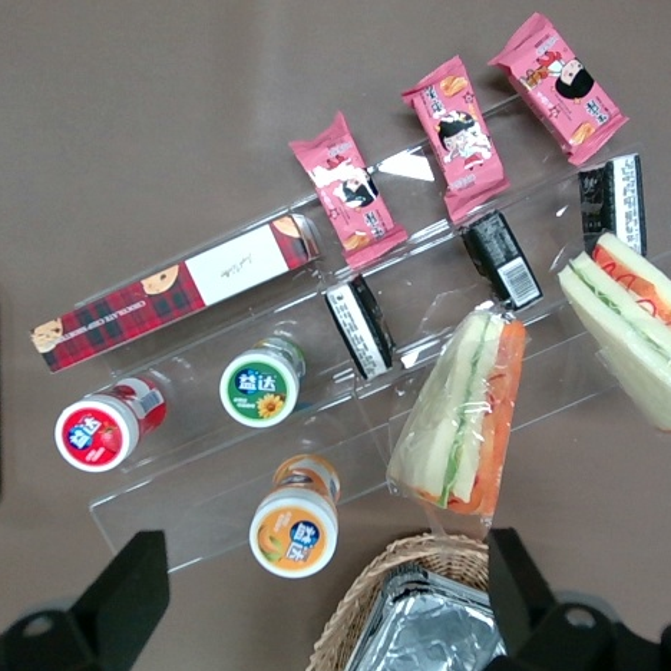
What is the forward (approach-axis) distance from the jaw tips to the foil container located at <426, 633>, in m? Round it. 0.35
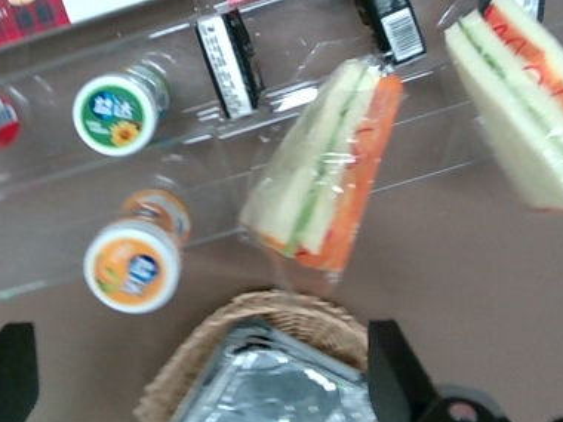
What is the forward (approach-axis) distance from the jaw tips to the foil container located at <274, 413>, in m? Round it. 0.36
